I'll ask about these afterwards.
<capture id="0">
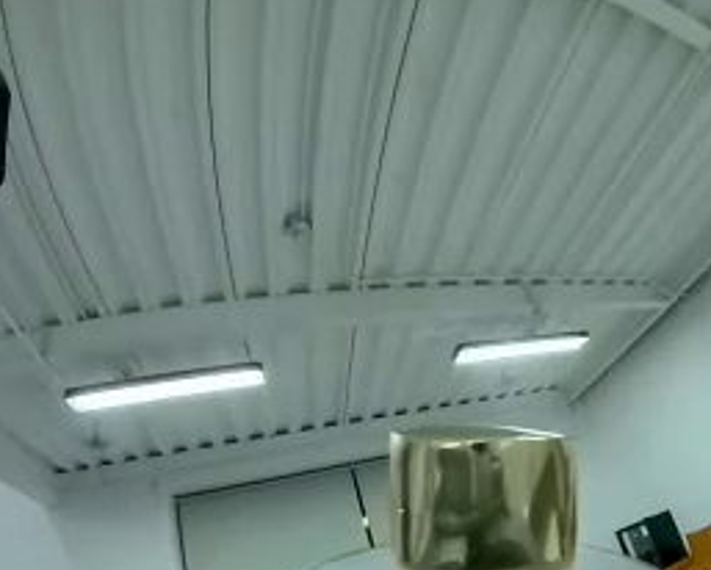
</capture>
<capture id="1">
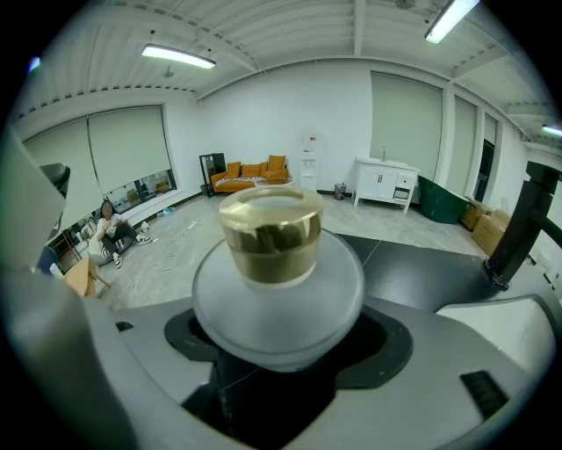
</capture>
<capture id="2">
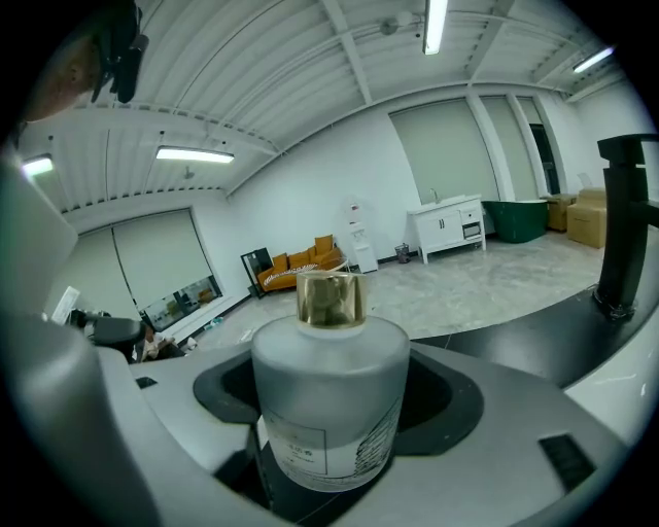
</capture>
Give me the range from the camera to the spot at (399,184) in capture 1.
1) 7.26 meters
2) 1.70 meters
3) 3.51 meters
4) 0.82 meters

2)

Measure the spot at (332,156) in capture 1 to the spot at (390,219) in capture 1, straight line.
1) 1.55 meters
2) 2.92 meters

1)

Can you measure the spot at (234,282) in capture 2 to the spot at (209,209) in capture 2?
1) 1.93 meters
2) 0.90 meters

1)

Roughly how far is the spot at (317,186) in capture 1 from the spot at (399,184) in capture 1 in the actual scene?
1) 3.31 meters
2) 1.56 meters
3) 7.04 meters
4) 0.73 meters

2)

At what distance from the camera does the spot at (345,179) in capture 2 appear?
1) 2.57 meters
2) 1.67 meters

1)

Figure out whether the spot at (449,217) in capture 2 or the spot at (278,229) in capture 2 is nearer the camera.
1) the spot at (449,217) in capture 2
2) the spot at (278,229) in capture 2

1)

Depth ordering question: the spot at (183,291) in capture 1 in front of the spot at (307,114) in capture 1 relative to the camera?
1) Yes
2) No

1)

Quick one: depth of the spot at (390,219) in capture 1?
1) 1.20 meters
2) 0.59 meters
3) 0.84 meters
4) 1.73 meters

4)

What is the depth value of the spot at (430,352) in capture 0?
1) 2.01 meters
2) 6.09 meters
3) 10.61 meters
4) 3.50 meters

4)

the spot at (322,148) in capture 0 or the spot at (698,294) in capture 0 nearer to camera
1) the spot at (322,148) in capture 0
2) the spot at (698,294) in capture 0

1)

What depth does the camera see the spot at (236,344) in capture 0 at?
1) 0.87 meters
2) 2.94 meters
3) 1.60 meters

2)

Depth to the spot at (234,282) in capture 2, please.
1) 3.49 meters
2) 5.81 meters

1)

